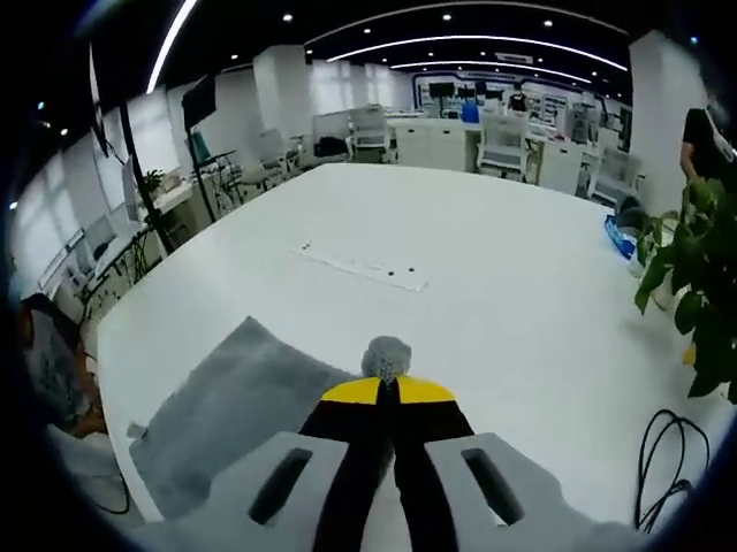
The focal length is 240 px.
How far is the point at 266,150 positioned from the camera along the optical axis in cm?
296.5

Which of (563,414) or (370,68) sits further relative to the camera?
(370,68)

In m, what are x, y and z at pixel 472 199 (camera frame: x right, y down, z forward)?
(0.244, -0.189, 0.597)

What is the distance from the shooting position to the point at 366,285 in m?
0.379

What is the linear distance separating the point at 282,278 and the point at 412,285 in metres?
0.230

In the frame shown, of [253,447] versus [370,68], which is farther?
[370,68]

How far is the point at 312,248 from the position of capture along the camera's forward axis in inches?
18.93

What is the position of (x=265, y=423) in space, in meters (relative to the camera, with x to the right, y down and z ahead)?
(-0.130, 0.173, 0.212)

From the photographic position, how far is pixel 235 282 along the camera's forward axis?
1.381 feet

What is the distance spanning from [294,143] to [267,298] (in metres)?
3.714

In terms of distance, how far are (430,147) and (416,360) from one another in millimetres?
2601

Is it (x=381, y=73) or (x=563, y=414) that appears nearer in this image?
(x=563, y=414)

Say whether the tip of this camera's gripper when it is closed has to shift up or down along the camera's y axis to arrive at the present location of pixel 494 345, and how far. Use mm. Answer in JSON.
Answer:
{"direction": "down", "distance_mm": 37}

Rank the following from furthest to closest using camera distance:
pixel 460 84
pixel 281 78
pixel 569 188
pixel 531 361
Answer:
pixel 460 84 → pixel 281 78 → pixel 569 188 → pixel 531 361

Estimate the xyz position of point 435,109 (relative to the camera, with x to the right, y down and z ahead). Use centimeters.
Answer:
(133.6, -391.1, 488.2)

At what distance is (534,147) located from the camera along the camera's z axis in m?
1.838

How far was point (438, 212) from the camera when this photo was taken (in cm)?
55.1

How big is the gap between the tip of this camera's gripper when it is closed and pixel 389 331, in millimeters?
179

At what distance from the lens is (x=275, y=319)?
340 millimetres

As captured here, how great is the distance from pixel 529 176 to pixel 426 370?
102.78 inches

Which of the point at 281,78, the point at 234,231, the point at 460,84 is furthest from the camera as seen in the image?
the point at 460,84

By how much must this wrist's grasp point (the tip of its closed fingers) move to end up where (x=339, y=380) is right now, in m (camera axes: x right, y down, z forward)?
(-0.059, 0.070, 0.128)

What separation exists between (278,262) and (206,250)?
301 millimetres

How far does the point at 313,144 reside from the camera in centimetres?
255.7

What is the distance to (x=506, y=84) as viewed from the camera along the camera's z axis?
379.1 cm

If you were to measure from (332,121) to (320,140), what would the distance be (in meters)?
0.394

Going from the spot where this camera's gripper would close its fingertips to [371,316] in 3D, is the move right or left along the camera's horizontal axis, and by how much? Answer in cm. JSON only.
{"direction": "left", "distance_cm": 2.4}
